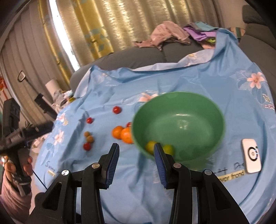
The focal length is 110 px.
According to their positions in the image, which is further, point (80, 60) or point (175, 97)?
point (80, 60)

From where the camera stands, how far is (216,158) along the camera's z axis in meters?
0.176

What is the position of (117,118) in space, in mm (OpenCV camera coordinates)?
(-78, 2, 402)

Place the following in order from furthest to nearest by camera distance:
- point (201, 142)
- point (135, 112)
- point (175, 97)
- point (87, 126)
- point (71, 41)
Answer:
point (71, 41) > point (87, 126) > point (135, 112) > point (175, 97) > point (201, 142)

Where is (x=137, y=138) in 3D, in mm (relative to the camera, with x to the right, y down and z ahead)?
(0, 44, 226)

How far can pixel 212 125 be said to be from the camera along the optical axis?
21.7cm

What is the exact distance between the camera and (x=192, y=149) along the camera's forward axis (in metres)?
0.218

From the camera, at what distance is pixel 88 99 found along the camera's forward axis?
0.612 meters

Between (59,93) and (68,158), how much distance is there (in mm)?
730

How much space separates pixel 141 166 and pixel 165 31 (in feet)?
2.319

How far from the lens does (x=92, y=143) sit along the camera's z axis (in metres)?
0.338

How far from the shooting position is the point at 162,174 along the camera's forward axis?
7.7 centimetres

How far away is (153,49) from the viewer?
22.42 inches

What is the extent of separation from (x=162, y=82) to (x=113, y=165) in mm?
486

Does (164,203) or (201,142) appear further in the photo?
(201,142)

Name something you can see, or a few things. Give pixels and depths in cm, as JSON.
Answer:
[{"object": "light blue cloth", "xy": [181, 81], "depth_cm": 42.8}, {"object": "plain green bowl", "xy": [179, 127], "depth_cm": 27.9}]

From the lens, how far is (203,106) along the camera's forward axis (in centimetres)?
24.8

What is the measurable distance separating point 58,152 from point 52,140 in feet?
0.463
